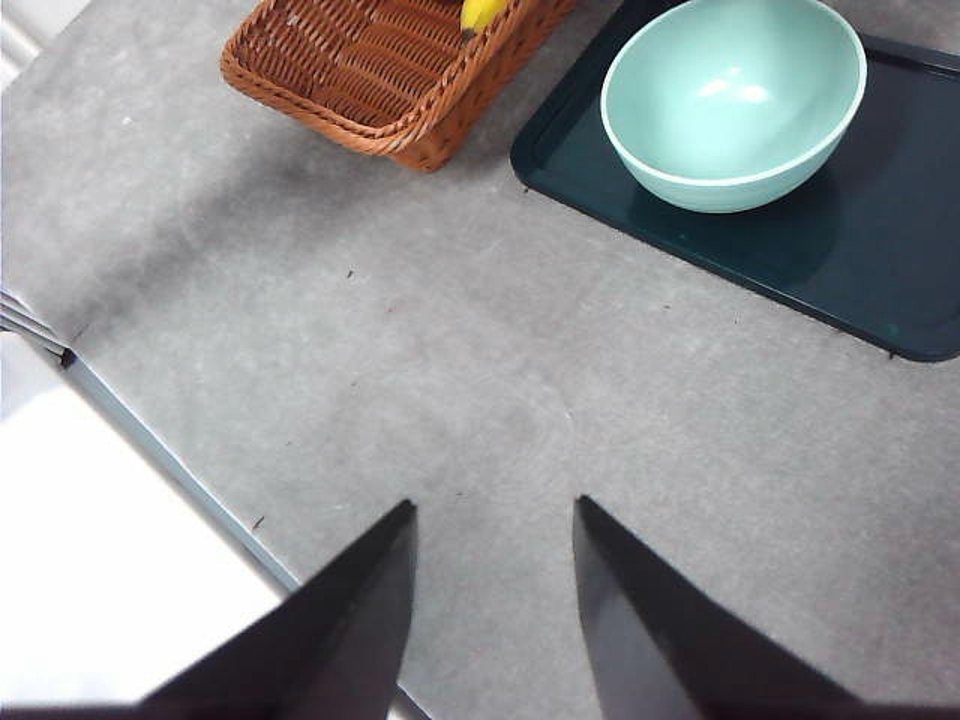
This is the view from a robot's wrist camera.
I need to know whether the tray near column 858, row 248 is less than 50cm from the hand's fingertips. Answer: yep
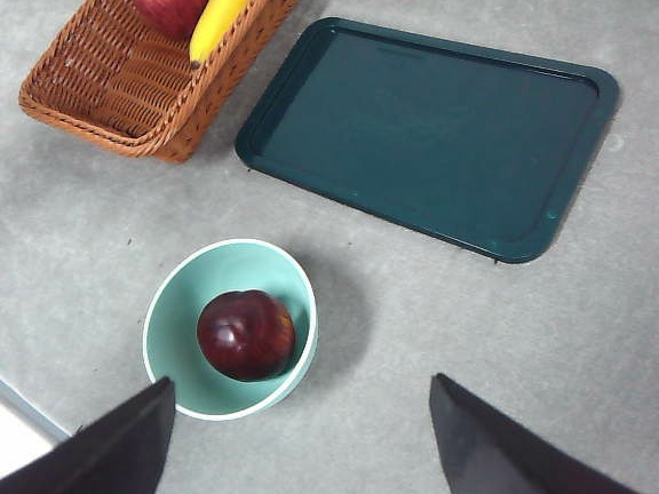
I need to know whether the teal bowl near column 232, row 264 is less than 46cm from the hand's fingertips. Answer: yep
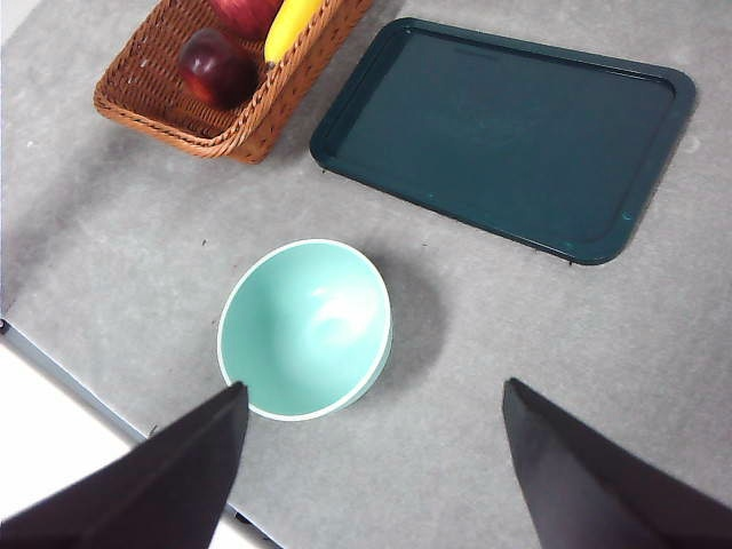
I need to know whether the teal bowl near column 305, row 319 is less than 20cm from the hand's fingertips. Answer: nope
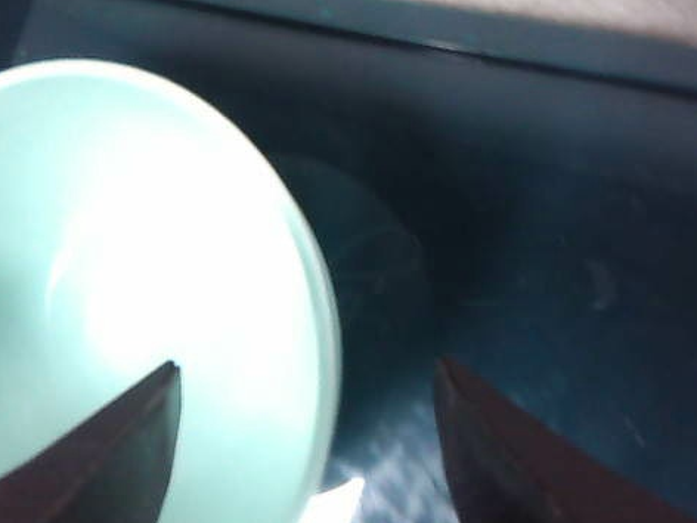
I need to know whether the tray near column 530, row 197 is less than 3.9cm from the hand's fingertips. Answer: nope
